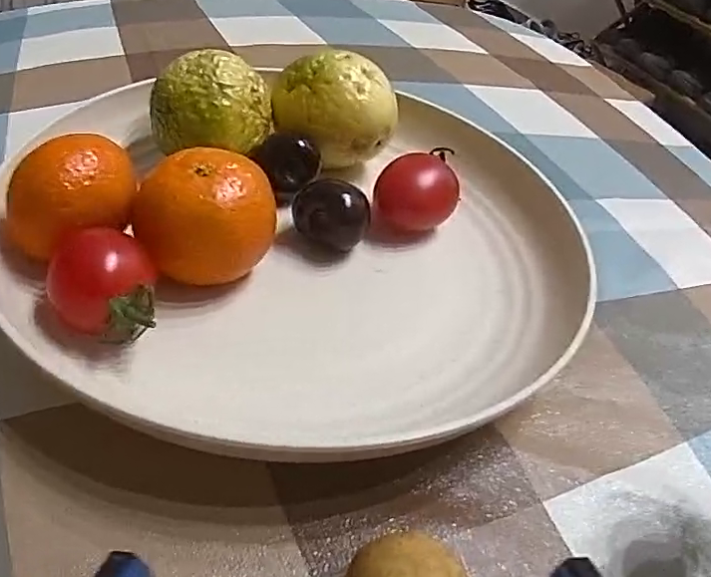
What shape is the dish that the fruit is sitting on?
The dish is round.
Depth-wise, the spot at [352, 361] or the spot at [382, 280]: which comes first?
The spot at [352, 361].
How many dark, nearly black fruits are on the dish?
There are two dark fruits.
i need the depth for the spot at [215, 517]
Around 12.9 centimetres.
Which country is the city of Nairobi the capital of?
Nairobi is the capital of Kenya.
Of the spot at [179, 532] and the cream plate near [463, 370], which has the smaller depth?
The spot at [179, 532].
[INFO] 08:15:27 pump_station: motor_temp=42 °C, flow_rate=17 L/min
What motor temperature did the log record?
42 °C
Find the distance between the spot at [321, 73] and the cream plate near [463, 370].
Around 11.9 centimetres.
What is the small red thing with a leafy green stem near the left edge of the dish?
It looks like a small tomato.
